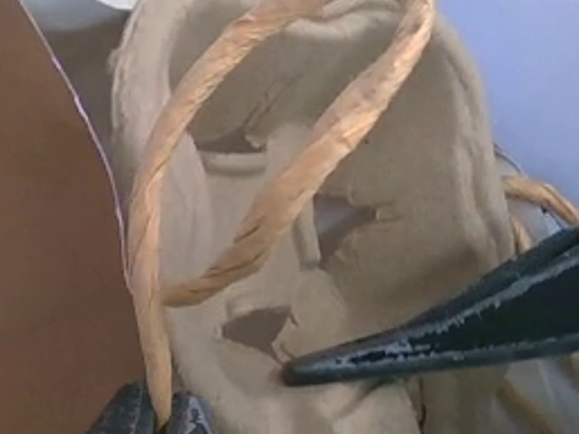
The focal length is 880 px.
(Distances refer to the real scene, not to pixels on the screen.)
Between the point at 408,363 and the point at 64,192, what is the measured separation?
75 mm

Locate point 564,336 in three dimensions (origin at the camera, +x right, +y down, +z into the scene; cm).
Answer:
(4.7, 2.1, 15.4)

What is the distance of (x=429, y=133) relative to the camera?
8.95 inches

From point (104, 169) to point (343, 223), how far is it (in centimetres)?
8.5

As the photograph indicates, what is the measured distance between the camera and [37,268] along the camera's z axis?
17.8 cm

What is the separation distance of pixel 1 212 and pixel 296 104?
0.076 metres

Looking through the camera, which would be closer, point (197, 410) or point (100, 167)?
point (197, 410)

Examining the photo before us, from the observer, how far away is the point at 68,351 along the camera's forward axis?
0.558 ft

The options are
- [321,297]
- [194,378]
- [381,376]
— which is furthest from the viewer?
[321,297]

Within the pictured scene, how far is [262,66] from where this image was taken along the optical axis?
20.4 centimetres

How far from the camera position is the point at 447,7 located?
66.0 centimetres

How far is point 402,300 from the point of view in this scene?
0.739 feet

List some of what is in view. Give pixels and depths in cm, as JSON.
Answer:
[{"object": "twine handle", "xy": [264, 138], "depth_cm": 22.2}]

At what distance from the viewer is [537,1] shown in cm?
62.6

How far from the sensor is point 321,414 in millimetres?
174

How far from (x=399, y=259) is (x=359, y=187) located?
0.070 feet

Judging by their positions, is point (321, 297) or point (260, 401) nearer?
point (260, 401)

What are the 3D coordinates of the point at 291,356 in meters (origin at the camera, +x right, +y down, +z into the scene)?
(0.000, 0.033, 0.205)
